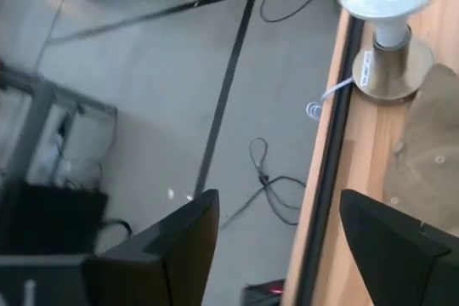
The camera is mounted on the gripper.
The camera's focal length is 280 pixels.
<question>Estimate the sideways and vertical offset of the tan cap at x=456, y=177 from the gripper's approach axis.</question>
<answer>183 mm to the right, 55 mm down.</answer>
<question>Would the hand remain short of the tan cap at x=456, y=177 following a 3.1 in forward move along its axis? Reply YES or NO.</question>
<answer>YES.</answer>
